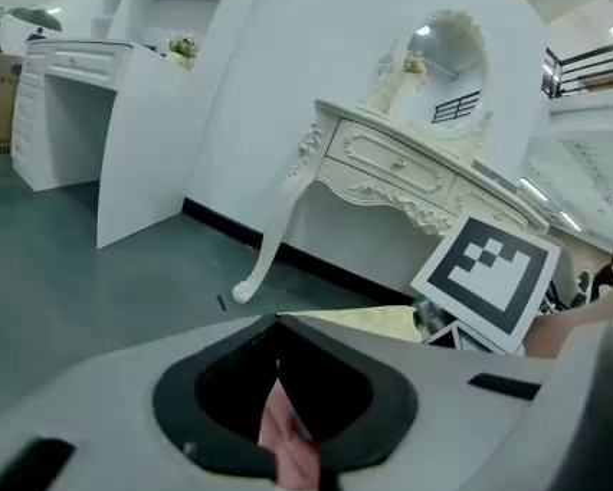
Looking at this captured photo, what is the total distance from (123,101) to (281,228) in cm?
67.3

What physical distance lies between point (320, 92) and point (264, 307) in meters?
1.004

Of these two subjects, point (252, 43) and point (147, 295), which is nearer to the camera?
point (147, 295)

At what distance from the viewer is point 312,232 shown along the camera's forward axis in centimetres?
115.8

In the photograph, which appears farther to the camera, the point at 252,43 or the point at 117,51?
the point at 252,43

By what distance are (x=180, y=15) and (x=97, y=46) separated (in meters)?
0.795

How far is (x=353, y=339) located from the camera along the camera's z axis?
8.7 cm

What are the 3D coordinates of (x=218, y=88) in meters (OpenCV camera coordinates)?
(-0.440, -0.800, 0.867)

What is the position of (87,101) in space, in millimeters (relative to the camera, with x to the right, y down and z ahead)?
(-1095, -687, 599)

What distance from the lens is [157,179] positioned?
80.8cm

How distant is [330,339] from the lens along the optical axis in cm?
8.6

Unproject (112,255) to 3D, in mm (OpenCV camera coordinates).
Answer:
(-731, 69, 646)

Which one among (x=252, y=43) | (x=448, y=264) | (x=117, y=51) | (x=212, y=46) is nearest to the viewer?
(x=448, y=264)

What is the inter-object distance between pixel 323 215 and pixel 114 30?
1.612 meters

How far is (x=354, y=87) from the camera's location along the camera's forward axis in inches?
33.85

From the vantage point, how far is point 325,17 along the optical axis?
71.6 centimetres

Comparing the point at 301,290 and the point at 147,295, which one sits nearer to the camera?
the point at 147,295

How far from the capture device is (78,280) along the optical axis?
484 millimetres

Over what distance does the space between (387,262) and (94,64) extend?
5.165ft

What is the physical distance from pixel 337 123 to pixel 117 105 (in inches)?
27.35

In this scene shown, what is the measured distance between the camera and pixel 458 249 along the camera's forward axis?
0.372 feet

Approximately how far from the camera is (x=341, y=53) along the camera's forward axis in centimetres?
79.5

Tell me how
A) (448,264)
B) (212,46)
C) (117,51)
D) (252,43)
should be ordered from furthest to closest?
(252,43), (212,46), (117,51), (448,264)
